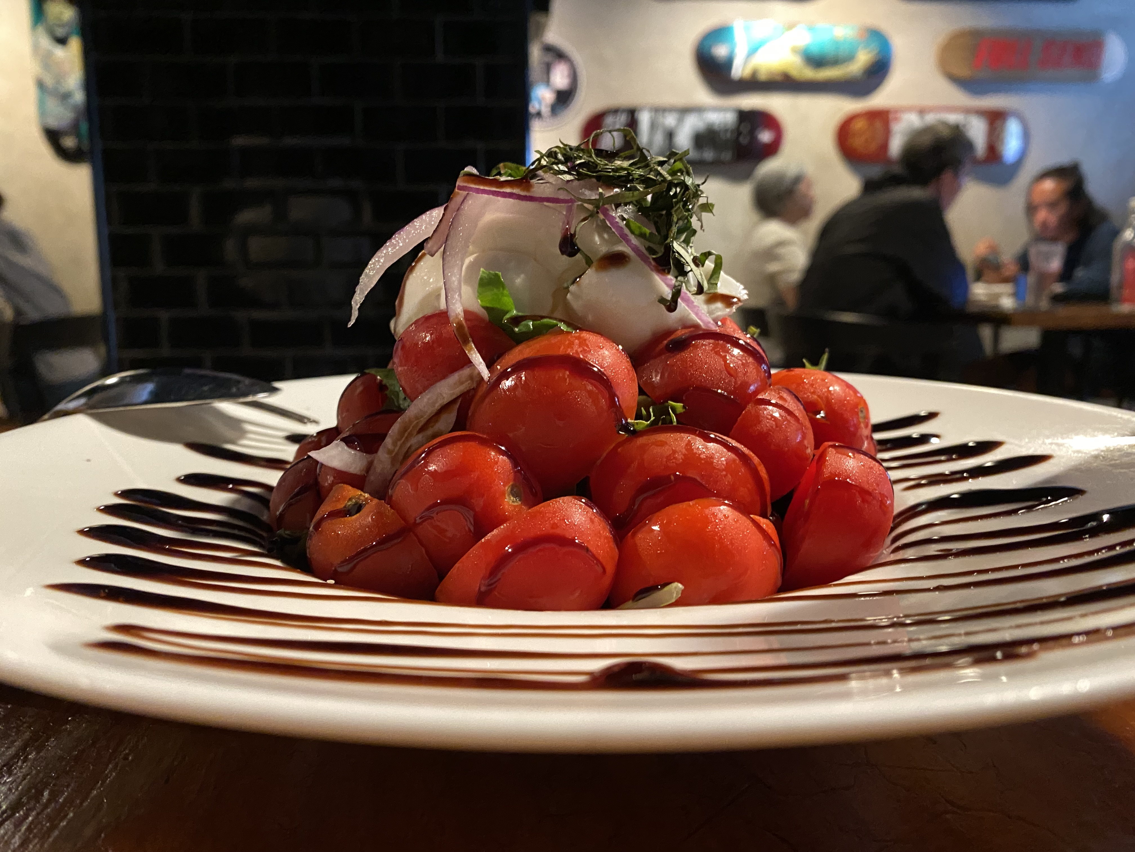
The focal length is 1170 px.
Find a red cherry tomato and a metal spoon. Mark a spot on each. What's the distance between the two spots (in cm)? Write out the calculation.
Red cherry tomato: at (674, 474), depth ≈ 22.3 cm
Metal spoon: at (171, 392), depth ≈ 32.0 cm
Gap in the image plane ≈ 13.0 cm
Depth gap = 32.0 - 22.3 = 9.7 cm
Distance = sqrt(gap in the image plane^2 + depth gap^2) = sqrt(13.0^2 + 9.7^2) = 16.2 cm
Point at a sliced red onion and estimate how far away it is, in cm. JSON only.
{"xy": [455, 273], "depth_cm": 24.8}
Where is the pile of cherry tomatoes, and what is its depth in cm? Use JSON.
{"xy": [597, 476], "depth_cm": 23.2}
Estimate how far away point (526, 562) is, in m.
0.206
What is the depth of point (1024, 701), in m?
0.150
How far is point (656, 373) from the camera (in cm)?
24.7
